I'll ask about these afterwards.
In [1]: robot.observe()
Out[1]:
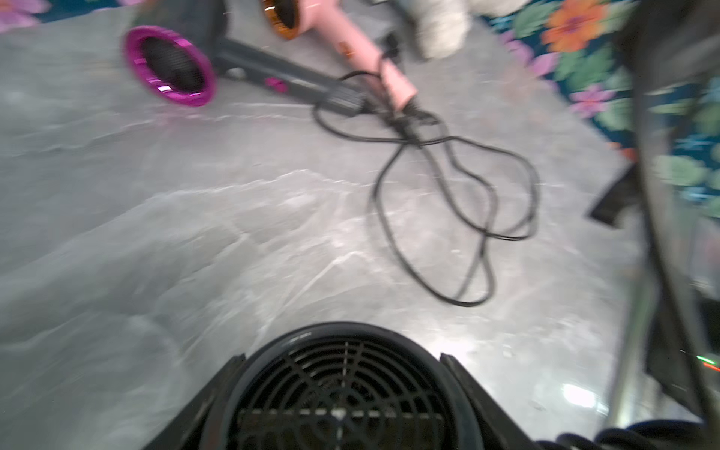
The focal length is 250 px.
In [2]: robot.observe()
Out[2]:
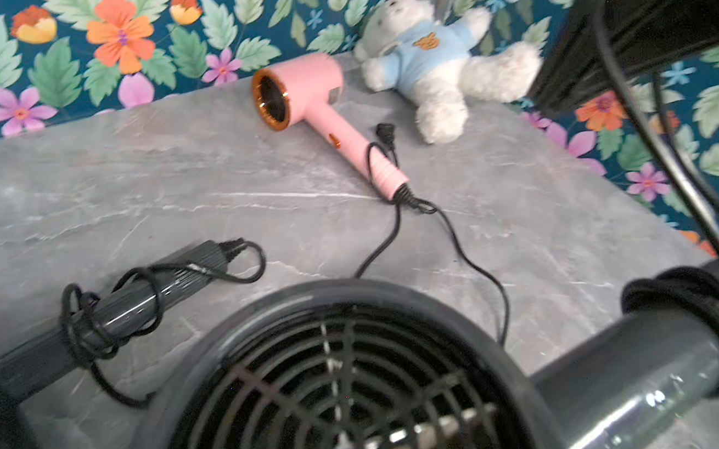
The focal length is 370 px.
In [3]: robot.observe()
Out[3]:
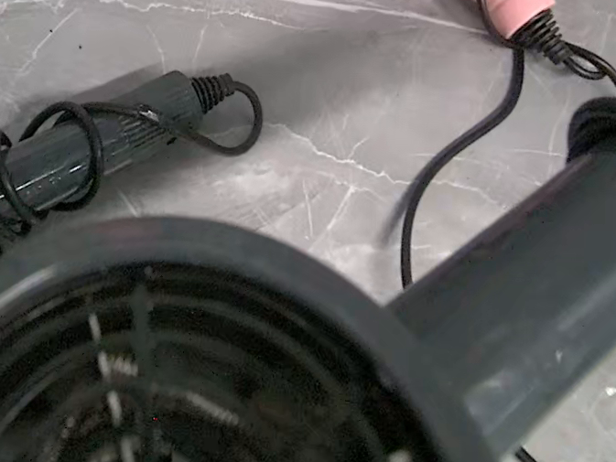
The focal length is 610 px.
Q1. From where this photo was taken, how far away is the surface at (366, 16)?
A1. around 39.6 cm

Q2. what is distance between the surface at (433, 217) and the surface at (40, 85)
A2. around 22.8 cm

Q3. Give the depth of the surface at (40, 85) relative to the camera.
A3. around 31.8 cm

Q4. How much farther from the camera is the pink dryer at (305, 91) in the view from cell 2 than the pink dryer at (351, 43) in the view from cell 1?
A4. 14.1 cm

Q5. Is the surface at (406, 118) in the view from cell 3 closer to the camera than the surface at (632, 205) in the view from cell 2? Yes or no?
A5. yes

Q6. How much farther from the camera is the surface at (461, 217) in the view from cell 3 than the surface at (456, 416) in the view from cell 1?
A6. 30.3 cm

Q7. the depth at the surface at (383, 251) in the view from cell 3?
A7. around 34.6 cm

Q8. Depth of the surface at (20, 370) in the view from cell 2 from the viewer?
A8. around 23.9 cm

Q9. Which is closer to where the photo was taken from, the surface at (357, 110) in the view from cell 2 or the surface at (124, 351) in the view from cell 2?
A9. the surface at (124, 351) in the view from cell 2

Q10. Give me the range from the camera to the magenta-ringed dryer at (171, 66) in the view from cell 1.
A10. around 24.6 cm

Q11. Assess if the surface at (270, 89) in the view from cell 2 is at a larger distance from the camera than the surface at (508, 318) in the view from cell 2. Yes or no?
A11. yes

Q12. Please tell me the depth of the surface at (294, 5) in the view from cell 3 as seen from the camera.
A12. around 38.4 cm

